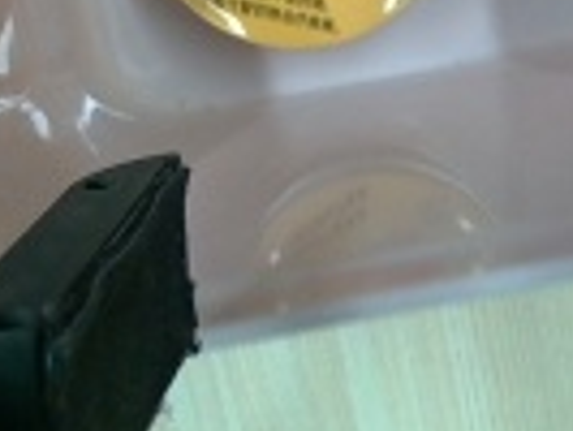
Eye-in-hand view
1. Who's closer to the camera, the spot at pixel x=157, y=217 or the spot at pixel x=230, y=75? Tell me briefly.
Closer: the spot at pixel x=157, y=217
